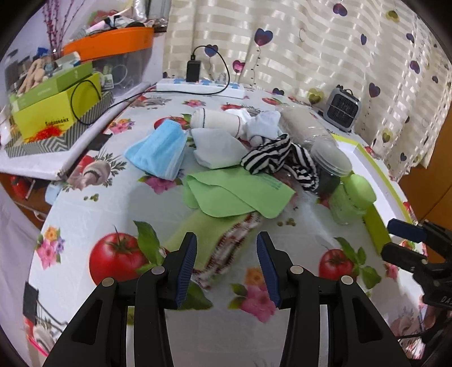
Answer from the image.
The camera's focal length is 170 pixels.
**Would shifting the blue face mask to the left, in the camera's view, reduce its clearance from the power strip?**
no

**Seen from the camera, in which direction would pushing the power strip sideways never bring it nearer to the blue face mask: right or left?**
right

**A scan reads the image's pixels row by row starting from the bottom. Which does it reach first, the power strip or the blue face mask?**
the blue face mask

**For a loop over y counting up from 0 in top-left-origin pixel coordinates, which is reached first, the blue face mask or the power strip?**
the power strip

